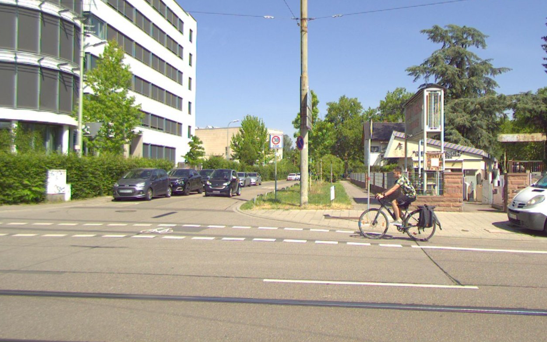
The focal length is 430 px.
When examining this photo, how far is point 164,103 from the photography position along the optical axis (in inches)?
1973

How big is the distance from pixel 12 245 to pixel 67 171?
1191 centimetres

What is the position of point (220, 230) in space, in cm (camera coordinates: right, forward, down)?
(-133, 1102, 143)

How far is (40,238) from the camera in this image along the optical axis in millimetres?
9549

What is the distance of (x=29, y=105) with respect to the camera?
2548cm

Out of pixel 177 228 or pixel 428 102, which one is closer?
pixel 177 228

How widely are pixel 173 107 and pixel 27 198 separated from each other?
35670 mm

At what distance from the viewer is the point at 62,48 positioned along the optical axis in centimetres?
2721

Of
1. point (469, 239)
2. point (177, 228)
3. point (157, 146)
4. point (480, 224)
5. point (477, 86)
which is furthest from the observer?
point (477, 86)

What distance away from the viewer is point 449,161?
30.1m

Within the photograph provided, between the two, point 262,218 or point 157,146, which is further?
point 157,146

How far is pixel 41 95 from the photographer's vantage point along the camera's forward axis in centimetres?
2580

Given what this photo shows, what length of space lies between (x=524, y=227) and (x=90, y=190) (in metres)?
18.6

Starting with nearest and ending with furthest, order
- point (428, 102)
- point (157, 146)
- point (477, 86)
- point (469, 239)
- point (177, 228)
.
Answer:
point (469, 239)
point (177, 228)
point (428, 102)
point (157, 146)
point (477, 86)

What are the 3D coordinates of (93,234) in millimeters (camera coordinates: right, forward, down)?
(-4101, 10165, 1403)

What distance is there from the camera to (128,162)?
81.0 feet

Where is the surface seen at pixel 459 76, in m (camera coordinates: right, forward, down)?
(29.98, 67.50, -14.59)

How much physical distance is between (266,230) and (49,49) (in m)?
21.4

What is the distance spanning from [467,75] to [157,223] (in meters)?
73.3

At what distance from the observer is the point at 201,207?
1651 cm

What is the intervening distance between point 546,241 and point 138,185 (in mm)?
16096

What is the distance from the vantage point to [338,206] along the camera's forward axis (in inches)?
643

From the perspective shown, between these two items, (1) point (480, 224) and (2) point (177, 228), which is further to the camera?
(1) point (480, 224)
